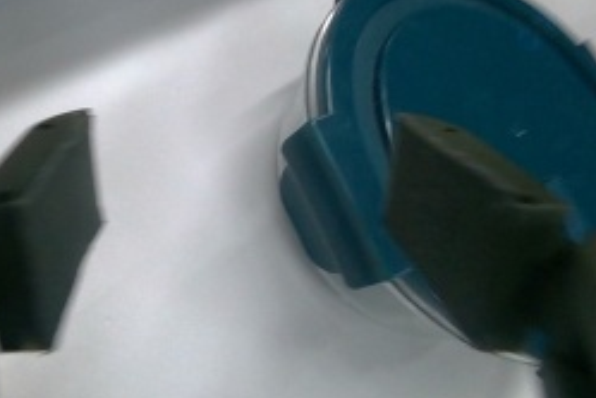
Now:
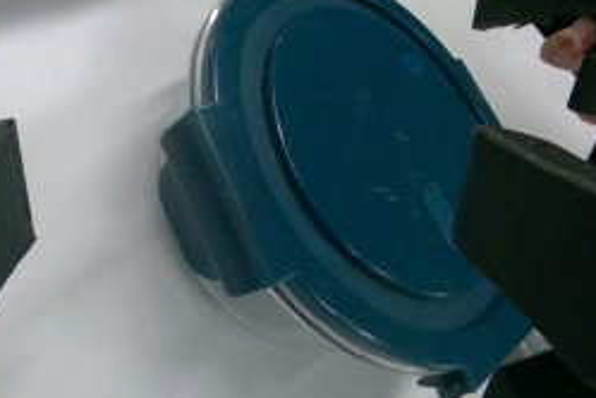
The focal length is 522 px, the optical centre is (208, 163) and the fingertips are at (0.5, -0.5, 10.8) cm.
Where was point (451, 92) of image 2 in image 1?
[574, 80]
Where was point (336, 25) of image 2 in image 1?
[447, 22]
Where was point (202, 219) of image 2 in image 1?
[323, 220]
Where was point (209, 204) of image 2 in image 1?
[330, 207]
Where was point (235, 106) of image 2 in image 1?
[349, 115]
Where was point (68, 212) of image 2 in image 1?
[197, 210]
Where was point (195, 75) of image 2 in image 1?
[309, 87]
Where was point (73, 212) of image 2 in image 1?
[201, 210]
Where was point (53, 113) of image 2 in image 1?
[180, 122]
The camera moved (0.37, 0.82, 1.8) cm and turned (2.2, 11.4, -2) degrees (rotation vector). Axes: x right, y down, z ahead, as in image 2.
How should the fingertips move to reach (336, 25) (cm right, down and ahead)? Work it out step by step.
Match in image 1: (447, 22)
Lens distortion: small
Corrected for the turn = (447, 22) rotated by (-2.2, -11.4, 2) degrees = (333, 58)
Parallax in y = 58 - 25 = 33 px
Pixels from centre = 58 - 163 = -105 px
Depth = (focal length * move down - pixels from centre * move ahead) / parallax = (522 * 0.82 - (-105) * 1.8) / 33 = (428.04 - (-189)) / 33 = 617.04 / 33 = 18.7 cm
Right of the camera = (x - centre x) * depth / focal length = (336 - 208) * 18.7 / 522 = 4.6 cm
Down from the camera = (y - centre y) * depth / focal length = (25 - 163) * 18.7 / 522 = -4.9 cm
Offset = (right, down, depth) - fingertips = (4.6, -4.9, 18.7) - (0.5, -0.5, 10.8) = (4.1, -4.4, 7.9) cm
Between the fingers? no
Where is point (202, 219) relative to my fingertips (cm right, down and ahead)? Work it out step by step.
Match in image 1: (323, 220)
Lens distortion: small
Corrected for the turn = (323, 220) rotated by (-2.2, -11.4, 2) degrees = (215, 241)
Parallax in y = 241 - 219 = 22 px
Pixels from centre = 241 - 163 = 78 px
Depth = (focal length * move down - pixels from centre * move ahead) / parallax = (522 * 0.82 - 78 * 1.8) / 22 = (428.04 - 140.4) / 22 = 287.64 / 22 = 13.1 cm
Right of the camera = (x - centre x) * depth / focal length = (202 - 208) * 13.1 / 522 = -0.2 cm
Down from the camera = (y - centre y) * depth / focal length = (219 - 163) * 13.1 / 522 = 1.4 cm
Offset = (right, down, depth) - fingertips = (-0.2, 1.4, 13.1) - (0.5, -0.5, 10.8) = (-0.7, 1.9, 2.3) cm
Between the fingers? no
